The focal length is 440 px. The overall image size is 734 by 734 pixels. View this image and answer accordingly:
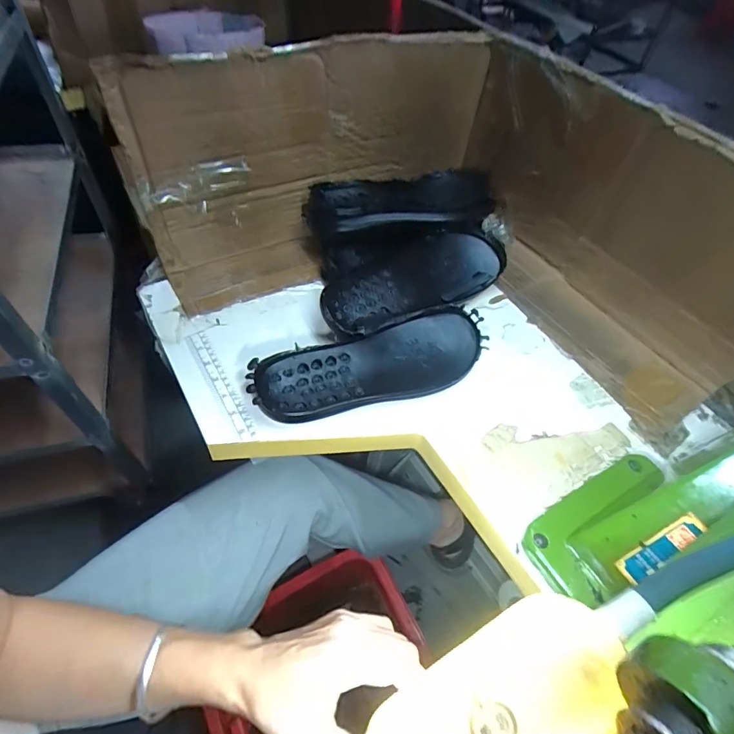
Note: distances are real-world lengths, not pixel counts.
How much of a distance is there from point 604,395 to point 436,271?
26.8 cm

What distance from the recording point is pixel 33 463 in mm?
968

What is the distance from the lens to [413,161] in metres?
0.667

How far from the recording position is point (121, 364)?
1.339 metres

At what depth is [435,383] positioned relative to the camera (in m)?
0.508

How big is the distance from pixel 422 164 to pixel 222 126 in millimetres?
298

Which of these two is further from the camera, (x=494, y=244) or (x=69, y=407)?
(x=69, y=407)

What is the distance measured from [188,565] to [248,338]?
0.273m

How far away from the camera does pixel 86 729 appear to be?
0.380 metres

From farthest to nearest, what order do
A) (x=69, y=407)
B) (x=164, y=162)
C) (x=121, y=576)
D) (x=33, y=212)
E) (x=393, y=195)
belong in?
(x=33, y=212) → (x=69, y=407) → (x=393, y=195) → (x=164, y=162) → (x=121, y=576)

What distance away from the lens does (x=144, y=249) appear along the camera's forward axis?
1.239 metres

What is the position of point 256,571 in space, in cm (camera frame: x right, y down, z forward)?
(-13.3, 24.6, 52.8)

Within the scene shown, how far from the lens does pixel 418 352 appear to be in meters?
0.545

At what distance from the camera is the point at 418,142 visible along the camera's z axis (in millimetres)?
639

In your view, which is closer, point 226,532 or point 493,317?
point 226,532

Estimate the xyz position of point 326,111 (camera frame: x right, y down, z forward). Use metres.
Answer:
(-0.055, -0.344, 0.591)

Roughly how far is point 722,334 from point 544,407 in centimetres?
25.5

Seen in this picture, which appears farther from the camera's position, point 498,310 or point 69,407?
point 69,407

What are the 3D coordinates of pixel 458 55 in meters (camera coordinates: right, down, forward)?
(0.124, -0.421, 0.594)

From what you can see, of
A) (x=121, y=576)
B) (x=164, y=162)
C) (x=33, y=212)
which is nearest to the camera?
(x=121, y=576)

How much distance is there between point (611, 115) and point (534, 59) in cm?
11.5

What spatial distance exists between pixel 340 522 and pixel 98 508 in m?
0.710

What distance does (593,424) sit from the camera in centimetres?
51.6
